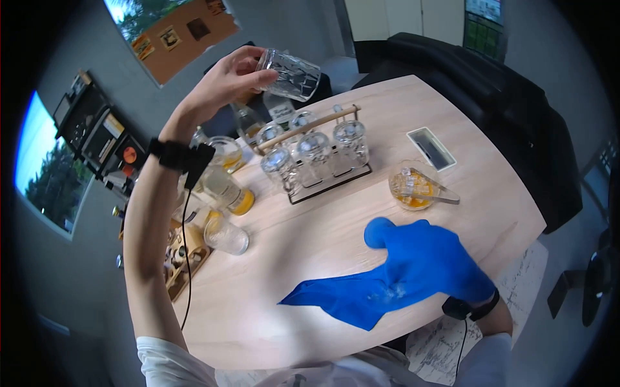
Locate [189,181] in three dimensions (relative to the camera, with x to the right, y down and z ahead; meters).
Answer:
(-0.194, -0.033, 0.246)

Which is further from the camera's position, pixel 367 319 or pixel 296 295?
pixel 296 295

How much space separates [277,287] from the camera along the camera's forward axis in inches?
17.02

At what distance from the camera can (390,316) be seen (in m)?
0.34

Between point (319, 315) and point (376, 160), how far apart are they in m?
0.42

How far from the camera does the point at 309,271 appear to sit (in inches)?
17.17

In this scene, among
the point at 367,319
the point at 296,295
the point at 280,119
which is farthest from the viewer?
the point at 280,119

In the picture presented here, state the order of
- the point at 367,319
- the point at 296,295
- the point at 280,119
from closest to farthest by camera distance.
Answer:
the point at 367,319
the point at 296,295
the point at 280,119

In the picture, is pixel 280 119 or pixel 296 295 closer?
pixel 296 295

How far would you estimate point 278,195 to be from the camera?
535 mm

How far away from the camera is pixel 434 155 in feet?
1.60

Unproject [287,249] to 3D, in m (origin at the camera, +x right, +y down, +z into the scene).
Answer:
(-0.082, 0.111, 0.468)

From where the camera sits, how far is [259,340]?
37.1 cm

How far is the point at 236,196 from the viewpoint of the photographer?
19.61 inches

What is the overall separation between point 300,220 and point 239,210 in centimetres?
18.8

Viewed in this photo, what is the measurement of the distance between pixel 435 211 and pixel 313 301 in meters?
0.34

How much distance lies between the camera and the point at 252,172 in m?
0.65

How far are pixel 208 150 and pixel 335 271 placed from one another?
346mm

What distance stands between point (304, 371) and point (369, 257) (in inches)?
11.78

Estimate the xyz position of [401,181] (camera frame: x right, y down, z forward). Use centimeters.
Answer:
(19.3, -5.3, 45.4)

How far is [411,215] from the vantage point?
1.385ft

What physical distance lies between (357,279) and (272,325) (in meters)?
0.23
